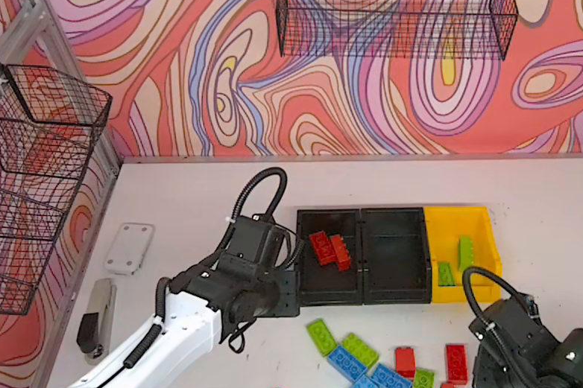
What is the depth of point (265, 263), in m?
0.678
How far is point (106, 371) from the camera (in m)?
0.477
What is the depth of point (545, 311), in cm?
99.5
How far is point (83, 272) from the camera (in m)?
1.072
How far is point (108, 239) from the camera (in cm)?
109.5
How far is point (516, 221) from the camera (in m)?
1.131
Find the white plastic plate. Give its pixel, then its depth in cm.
(132, 243), 107.3 cm
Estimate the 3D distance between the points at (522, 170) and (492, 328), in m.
0.697
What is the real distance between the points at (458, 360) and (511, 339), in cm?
30.4
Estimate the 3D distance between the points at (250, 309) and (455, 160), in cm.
77.0
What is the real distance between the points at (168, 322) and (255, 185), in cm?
20.4
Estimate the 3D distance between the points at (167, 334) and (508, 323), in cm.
37.5
